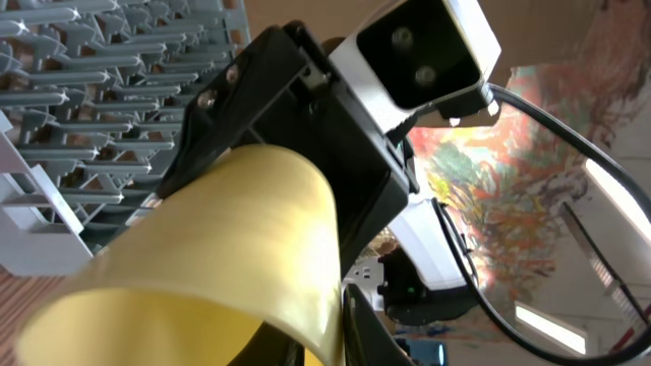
what is distance of the spot at pixel (x=16, y=237) to the camera
A. 27.8 centimetres
B. 42.1 centimetres
C. 63.7 centimetres
D. 96.6 centimetres
Answer: A
what is distance of the spot at pixel (x=105, y=133) to the camera
A. 18.2 centimetres
B. 37.9 centimetres
C. 163.2 centimetres
D. 78.6 centimetres
Answer: B
what is distance of the spot at pixel (x=551, y=282) to the camera
A. 88.7 centimetres
B. 170.3 centimetres
C. 327.0 centimetres
D. 46.2 centimetres
Answer: C
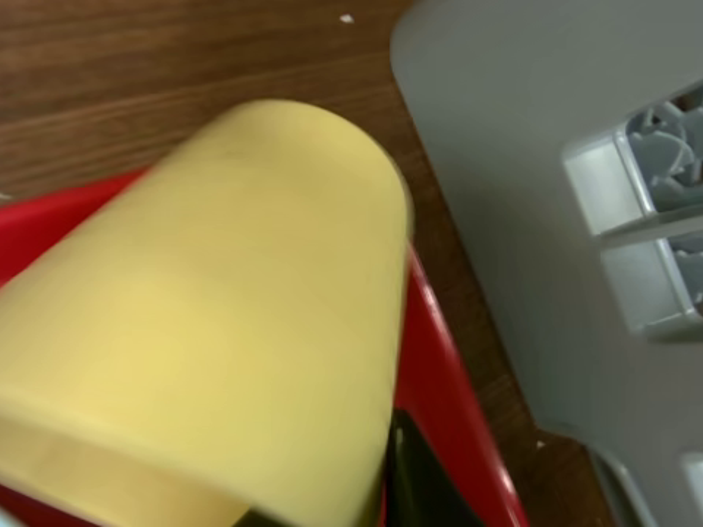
what is distance of the spot at pixel (x=150, y=492) to the camera
A. 2.9 centimetres
B. 4.5 centimetres
C. 6.9 centimetres
D. 10.6 centimetres
Answer: D
what is distance of the spot at pixel (x=327, y=316) to the camera
A. 2.9 centimetres
B. 13.3 centimetres
C. 8.0 centimetres
D. 4.8 centimetres
Answer: C
what is distance of the spot at pixel (x=649, y=265) to the camera
A. 6.1 centimetres
B. 12.8 centimetres
Answer: B
